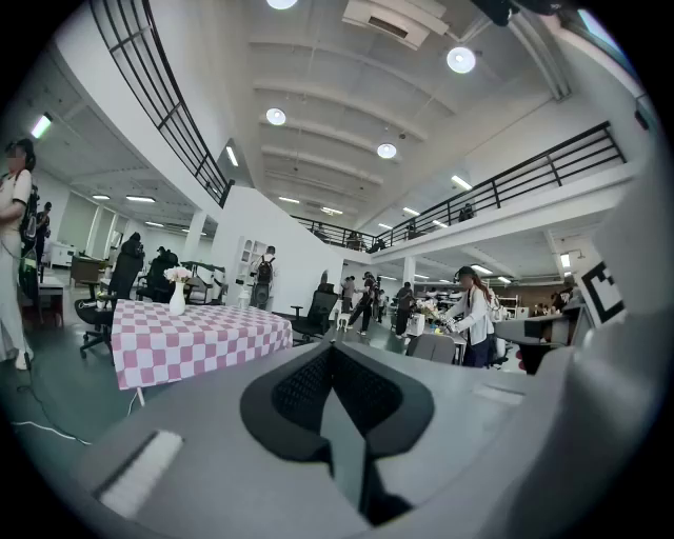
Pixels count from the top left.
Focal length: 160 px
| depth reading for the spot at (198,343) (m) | 0.6 |
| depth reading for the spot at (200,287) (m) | 2.4 |
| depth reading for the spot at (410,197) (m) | 3.9 |
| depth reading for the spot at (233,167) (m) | 3.8 |
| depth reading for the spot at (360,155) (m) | 3.7 |
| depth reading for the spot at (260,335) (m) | 1.0 |
